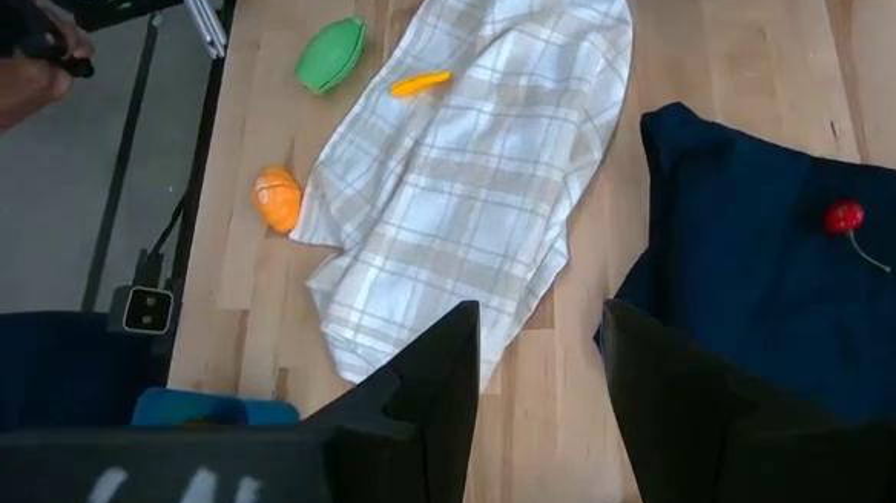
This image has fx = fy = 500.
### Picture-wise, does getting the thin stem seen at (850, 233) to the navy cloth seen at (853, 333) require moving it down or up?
Down

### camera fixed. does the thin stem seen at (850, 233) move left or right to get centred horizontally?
Left

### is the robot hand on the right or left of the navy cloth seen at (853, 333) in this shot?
Left

